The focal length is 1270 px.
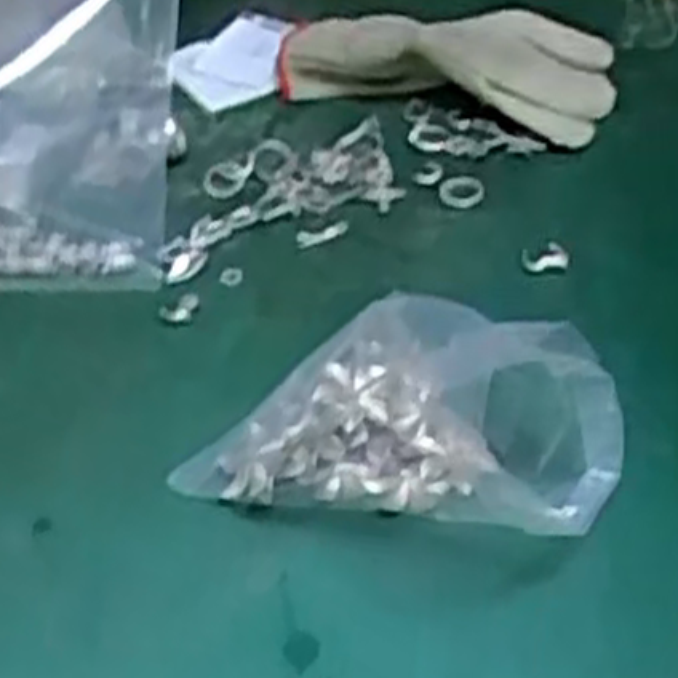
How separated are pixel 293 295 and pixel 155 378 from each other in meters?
0.089

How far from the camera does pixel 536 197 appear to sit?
68.9 cm

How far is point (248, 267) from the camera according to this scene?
25.98 inches

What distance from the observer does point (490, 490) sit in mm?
473

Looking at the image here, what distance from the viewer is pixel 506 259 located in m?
0.652

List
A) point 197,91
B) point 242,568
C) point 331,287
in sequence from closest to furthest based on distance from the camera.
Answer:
1. point 242,568
2. point 331,287
3. point 197,91

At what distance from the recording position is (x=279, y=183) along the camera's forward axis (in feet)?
2.313

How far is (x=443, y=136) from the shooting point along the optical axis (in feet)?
2.427

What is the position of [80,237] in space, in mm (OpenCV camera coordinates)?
(-130, -49, 674)

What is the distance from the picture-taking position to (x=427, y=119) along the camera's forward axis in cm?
74.8

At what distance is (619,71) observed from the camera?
0.754 metres

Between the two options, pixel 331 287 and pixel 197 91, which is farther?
pixel 197 91

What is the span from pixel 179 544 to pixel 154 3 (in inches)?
13.97

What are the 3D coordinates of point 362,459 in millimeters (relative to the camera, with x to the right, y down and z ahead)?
(10, 51, 536)

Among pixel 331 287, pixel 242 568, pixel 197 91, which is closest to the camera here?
pixel 242 568

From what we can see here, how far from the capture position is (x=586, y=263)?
63.7 cm

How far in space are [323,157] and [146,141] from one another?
0.096 metres

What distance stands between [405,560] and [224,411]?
0.116 metres

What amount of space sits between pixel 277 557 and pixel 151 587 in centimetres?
5.2

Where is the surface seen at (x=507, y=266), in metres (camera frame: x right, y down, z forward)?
(0.086, -0.036, 0.649)

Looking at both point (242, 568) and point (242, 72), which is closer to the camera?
point (242, 568)

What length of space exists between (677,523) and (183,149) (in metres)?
0.364
